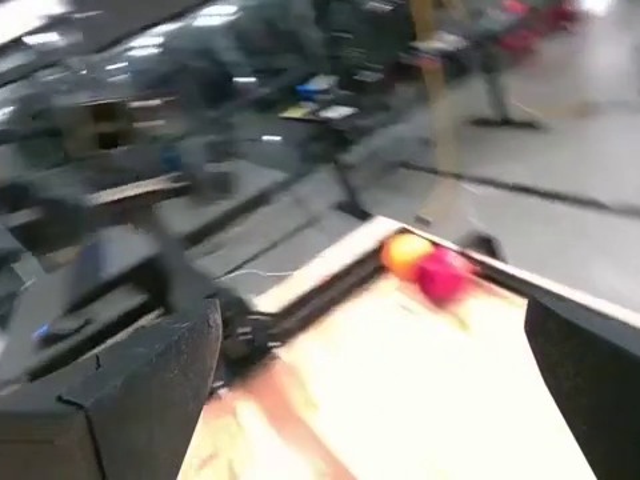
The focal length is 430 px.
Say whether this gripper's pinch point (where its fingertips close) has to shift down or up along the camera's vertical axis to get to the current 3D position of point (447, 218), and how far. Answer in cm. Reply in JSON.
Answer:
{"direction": "up", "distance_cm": 15.0}

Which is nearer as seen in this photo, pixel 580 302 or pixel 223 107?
pixel 580 302

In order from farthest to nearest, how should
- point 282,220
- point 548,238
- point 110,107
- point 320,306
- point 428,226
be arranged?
point 282,220 > point 428,226 > point 548,238 > point 320,306 > point 110,107

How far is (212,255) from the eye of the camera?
3.467 metres

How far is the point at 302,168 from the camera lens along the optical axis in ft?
13.038

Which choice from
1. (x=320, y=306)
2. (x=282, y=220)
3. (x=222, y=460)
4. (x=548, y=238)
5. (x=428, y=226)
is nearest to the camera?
(x=222, y=460)

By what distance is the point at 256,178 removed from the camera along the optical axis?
3.725 feet

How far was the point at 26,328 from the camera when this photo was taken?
3.568 ft

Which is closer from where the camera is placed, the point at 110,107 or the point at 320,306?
the point at 110,107

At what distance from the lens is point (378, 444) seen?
0.500 meters

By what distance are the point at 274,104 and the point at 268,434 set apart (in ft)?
11.330

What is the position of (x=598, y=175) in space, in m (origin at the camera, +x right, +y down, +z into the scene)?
(1.514, -0.353, 2.277)

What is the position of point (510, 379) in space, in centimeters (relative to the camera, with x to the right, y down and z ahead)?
(22.2, 16.3, 49.6)

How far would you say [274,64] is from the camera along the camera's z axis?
3.676 metres

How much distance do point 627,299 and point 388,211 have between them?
1591 mm

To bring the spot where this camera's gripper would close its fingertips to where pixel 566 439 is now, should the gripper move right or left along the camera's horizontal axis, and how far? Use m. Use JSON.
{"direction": "right", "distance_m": 0.228}

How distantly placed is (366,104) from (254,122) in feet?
5.062

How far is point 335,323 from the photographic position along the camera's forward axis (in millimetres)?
724

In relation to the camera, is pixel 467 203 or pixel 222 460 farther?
pixel 467 203

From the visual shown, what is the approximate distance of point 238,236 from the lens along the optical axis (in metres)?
3.567

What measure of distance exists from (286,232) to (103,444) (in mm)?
3211

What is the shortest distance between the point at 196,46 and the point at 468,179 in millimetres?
2306

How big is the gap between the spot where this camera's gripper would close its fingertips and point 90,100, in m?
0.393

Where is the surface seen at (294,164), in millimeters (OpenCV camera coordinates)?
(-229, -679, 3920)

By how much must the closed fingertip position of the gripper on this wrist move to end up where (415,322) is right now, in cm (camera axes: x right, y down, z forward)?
(12.8, 10.4, 53.6)

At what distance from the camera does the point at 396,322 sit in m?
0.662

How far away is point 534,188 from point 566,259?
0.698 meters
